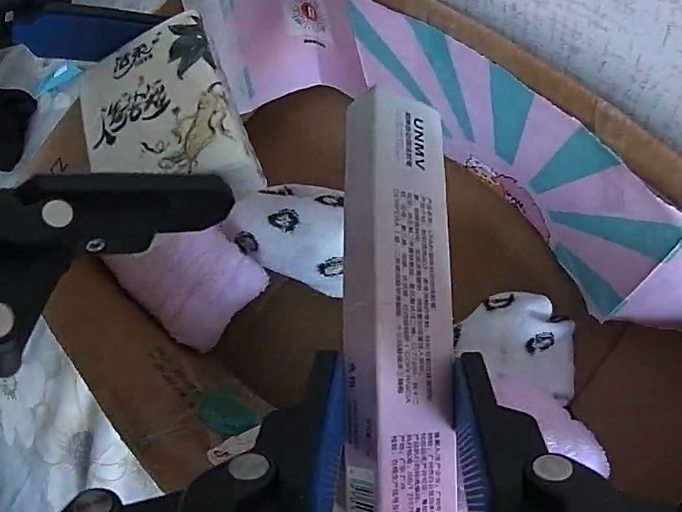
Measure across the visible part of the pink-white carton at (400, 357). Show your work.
True size ≈ 2.5 cm
Opposite edges: (347, 359), (452, 356)
Apparent size = √((452 - 347)² + (359 - 356)²) = 105 px
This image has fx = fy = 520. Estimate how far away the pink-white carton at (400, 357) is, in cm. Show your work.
Depth = focal length × true size / apparent size = 520 × 2.5 / 105 = 12.4 cm
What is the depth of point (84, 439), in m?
0.23
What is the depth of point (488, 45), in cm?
15.9
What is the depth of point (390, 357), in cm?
11.1
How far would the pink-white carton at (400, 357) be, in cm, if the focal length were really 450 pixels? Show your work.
Depth = focal length × true size / apparent size = 450 × 2.5 / 105 = 10.7 cm
